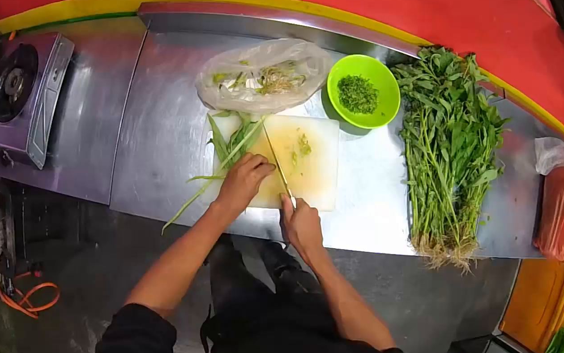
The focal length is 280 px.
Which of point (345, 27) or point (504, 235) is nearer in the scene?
point (345, 27)

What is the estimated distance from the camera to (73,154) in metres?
0.57

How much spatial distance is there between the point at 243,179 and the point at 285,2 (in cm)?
39.7

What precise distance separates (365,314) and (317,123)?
41.0 cm

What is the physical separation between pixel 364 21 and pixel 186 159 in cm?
51.0

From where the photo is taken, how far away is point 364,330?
1.267 feet

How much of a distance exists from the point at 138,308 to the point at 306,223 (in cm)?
33.2

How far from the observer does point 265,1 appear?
0.52m

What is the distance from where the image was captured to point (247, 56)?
548 millimetres

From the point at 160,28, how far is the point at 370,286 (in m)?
1.64

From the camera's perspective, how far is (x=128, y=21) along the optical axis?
581 mm

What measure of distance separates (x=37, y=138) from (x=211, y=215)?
1.696ft

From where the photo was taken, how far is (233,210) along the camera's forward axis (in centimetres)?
49.5

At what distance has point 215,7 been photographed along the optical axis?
0.53 meters

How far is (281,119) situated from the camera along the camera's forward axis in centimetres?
60.5

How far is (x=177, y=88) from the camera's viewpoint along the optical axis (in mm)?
584

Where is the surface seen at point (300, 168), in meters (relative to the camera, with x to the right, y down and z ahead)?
(0.041, -0.017, 0.602)

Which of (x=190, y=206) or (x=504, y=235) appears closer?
(x=190, y=206)

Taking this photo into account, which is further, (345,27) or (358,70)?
(358,70)

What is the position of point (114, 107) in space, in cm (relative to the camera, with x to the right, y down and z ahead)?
(-41.6, -17.7, 57.8)

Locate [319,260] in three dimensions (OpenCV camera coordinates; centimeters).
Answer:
(6.7, 15.0, 47.2)
